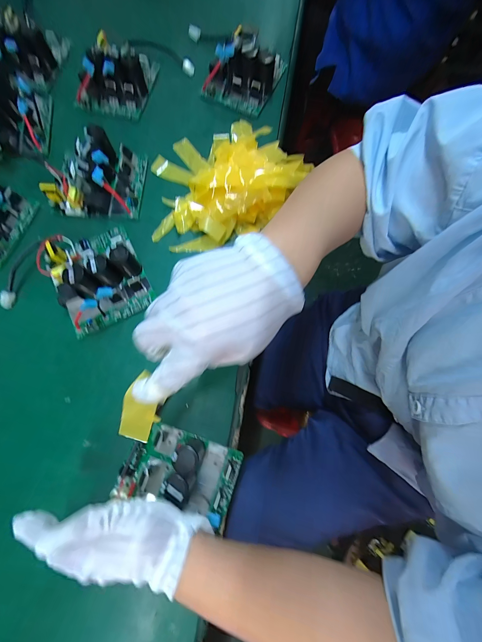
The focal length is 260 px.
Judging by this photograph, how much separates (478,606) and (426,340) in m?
0.199

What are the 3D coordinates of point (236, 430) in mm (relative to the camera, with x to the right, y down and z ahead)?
(-5, 148, 347)

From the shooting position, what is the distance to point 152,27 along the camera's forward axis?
2.147 feet

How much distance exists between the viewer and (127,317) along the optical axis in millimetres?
373

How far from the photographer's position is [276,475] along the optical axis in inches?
16.02

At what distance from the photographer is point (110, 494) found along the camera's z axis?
0.315 metres

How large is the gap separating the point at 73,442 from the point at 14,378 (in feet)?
0.468

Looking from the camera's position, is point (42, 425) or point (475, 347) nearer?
point (475, 347)

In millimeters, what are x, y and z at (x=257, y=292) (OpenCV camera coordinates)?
(11, -19, 172)

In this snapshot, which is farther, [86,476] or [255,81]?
[255,81]

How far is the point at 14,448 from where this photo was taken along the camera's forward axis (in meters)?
0.344

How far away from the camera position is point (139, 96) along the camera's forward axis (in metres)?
0.472

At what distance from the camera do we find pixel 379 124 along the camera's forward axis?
0.757ft

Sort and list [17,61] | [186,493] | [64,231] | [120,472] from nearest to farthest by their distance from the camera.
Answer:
[186,493]
[120,472]
[64,231]
[17,61]

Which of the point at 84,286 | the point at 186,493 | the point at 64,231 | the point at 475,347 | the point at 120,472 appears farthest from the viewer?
the point at 64,231

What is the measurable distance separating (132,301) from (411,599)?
0.410m

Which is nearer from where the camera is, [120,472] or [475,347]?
[475,347]

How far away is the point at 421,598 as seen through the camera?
0.625 feet

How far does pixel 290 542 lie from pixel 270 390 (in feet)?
0.784

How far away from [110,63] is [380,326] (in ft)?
1.876

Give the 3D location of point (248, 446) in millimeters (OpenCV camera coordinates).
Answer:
(25, 433, 892)

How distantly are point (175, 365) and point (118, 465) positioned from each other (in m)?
0.235

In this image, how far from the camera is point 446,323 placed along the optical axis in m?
0.230
